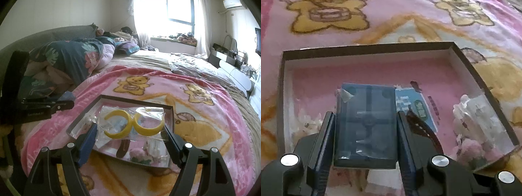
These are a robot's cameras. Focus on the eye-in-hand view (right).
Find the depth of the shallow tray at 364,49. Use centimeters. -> Roughly 35.2 centimeters.
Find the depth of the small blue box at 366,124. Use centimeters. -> Roughly 10.3 centimeters.
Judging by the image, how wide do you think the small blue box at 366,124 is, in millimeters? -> Roughly 29 millimeters.
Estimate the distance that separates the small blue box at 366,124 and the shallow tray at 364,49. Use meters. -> Roughly 0.255 meters.
